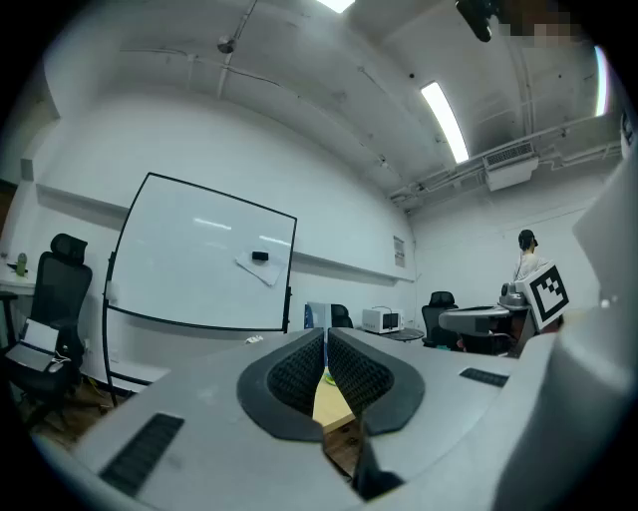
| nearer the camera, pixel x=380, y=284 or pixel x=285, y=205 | pixel x=285, y=205 |
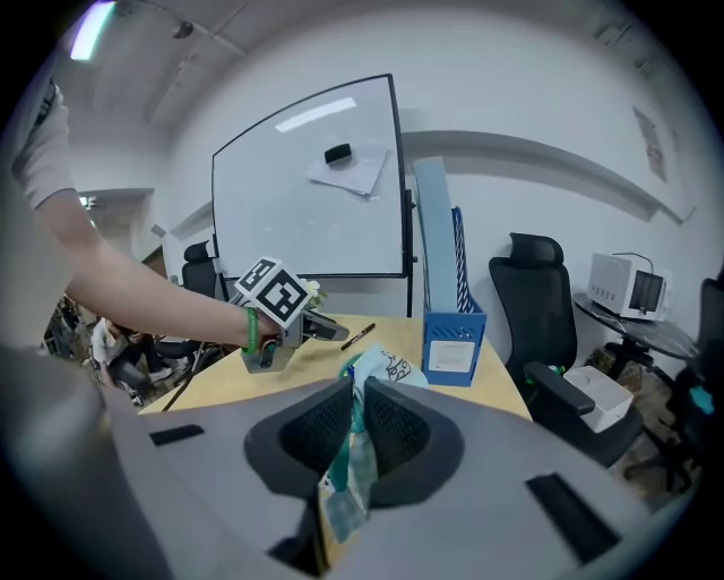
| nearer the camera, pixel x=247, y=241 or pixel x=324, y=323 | pixel x=324, y=323 |
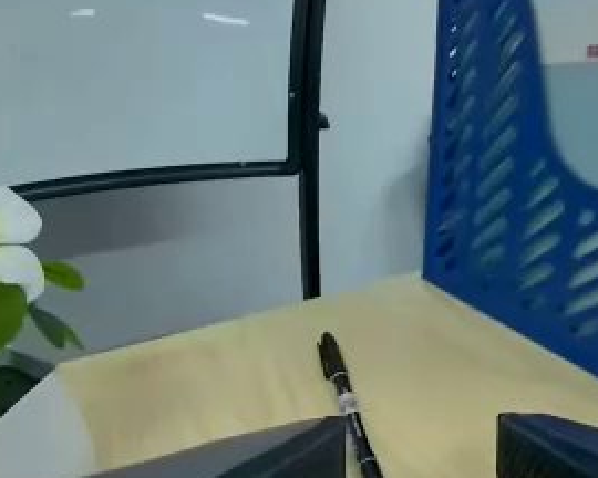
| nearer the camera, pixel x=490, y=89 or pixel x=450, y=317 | pixel x=490, y=89 |
